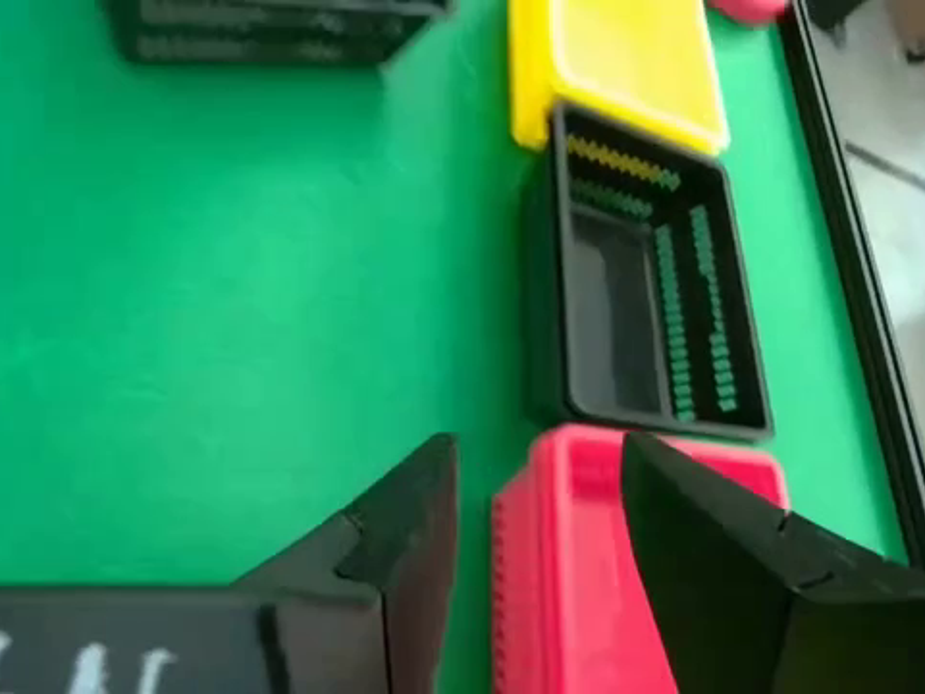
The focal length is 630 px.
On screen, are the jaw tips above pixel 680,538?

Yes.

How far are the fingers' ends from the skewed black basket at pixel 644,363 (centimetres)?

That's about 23.0 cm.

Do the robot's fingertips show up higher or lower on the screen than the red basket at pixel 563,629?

The robot's fingertips are higher in the image.

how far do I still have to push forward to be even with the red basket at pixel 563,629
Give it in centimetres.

5.2 cm from the fingertips.

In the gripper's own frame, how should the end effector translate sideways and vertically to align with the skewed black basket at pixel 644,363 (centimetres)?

Move 7.4 cm right and 6.6 cm down.

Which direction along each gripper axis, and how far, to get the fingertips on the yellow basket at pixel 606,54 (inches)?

The gripper should go 2.7 in right, 3.6 in up and 13.4 in forward.

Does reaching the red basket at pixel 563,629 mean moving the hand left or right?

Right.

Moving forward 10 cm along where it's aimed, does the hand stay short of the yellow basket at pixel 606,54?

Yes.

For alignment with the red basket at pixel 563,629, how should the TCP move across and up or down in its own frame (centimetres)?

The in-plane displacement from the gripper axis to the red basket at pixel 563,629 amounts to 1.4 cm right and 9.1 cm down.

